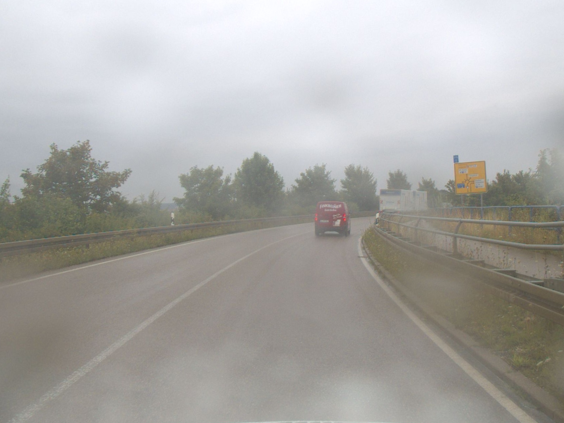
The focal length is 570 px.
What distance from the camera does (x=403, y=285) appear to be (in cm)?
1126

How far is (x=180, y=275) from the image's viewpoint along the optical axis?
13147 millimetres

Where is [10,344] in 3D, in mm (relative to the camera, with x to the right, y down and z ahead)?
(-2981, 1398, 6378)

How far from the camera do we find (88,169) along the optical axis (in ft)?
87.7

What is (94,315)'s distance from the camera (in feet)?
27.4

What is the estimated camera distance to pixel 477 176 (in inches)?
2783

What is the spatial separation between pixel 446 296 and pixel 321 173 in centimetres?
6831

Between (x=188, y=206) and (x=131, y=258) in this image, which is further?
(x=188, y=206)

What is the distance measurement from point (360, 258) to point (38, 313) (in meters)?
11.2

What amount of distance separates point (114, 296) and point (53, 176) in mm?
17450

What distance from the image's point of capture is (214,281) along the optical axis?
12.1 metres

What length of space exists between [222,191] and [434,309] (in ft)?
119

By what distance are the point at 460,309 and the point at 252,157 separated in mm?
51418

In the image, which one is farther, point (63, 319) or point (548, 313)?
point (63, 319)

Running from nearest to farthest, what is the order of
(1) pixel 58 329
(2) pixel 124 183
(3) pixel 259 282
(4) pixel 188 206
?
(1) pixel 58 329, (3) pixel 259 282, (2) pixel 124 183, (4) pixel 188 206

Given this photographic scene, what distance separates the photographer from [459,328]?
7.14 meters

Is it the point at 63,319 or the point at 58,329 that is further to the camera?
the point at 63,319

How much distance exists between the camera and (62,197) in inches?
962

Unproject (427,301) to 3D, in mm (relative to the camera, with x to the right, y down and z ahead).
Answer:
(2325, 1366, 9158)

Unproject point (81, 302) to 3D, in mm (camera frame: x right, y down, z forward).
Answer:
(-3265, 1407, 9415)

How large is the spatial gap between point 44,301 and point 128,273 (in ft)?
14.1

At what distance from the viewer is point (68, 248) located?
53.1 feet

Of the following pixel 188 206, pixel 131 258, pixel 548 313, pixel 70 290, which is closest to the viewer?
pixel 548 313
